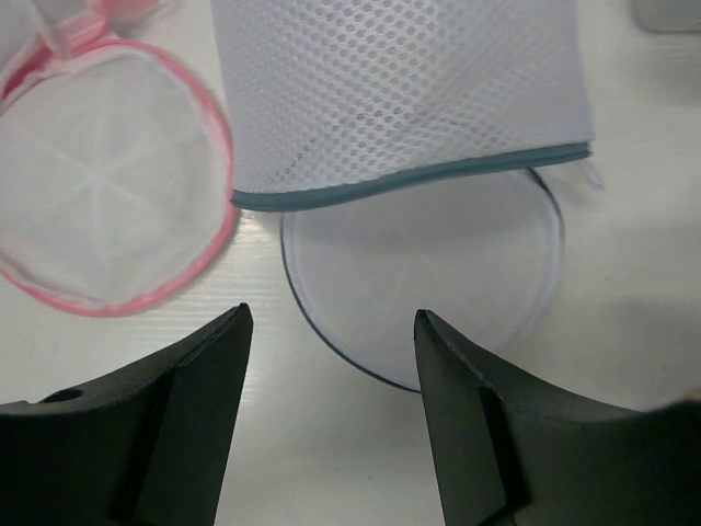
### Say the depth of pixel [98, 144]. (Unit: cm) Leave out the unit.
24.7

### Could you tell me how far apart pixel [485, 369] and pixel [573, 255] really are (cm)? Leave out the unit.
21.7

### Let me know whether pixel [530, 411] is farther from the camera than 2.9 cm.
yep

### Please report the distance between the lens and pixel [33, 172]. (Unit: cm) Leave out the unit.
24.5

